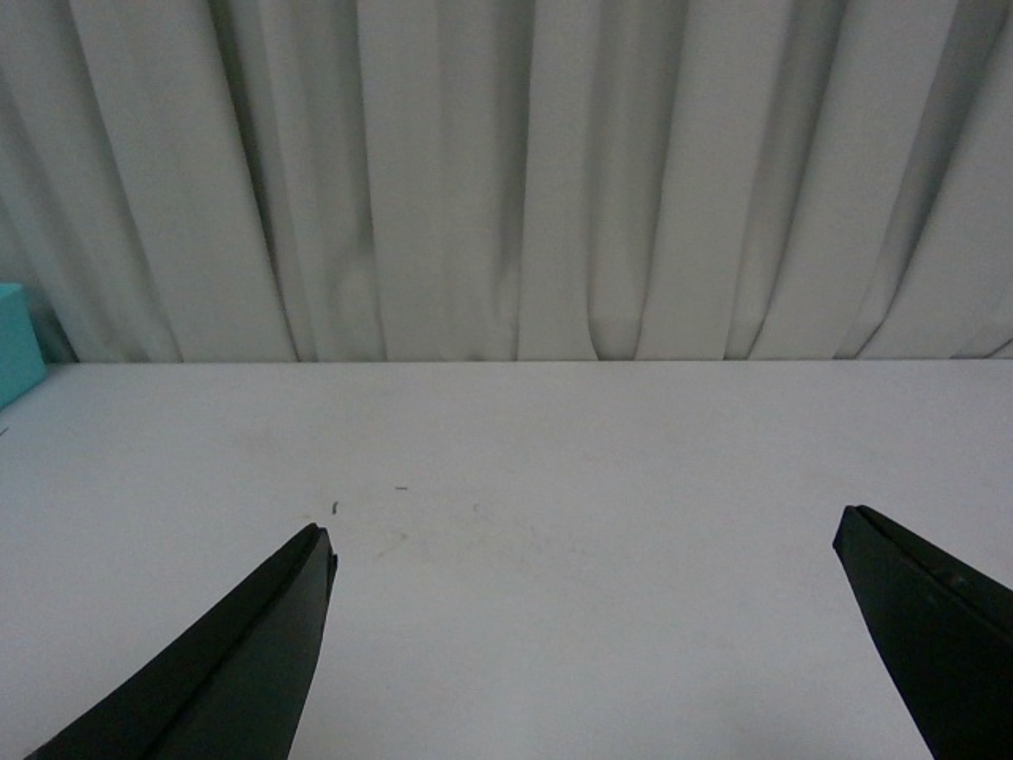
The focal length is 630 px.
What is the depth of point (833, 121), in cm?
51.6
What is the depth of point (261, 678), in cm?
7.7
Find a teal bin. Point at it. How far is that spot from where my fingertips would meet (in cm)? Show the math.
Where the fingertips would meet: pixel (556, 529), depth ≈ 10.0 cm
Teal bin: pixel (22, 371), depth ≈ 61.8 cm
Forward = object depth − fingertip depth = 61.8 − 10.0 = 51.8 cm
Right of the fingertips ≈ -48.8 cm
Down from the fingertips ≈ -3.9 cm
Straight-line distance = √(forward² + right² + down²) = √(51.8² + (-48.8)² + (-3.9)²) = 71.3 cm
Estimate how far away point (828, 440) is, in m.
0.556
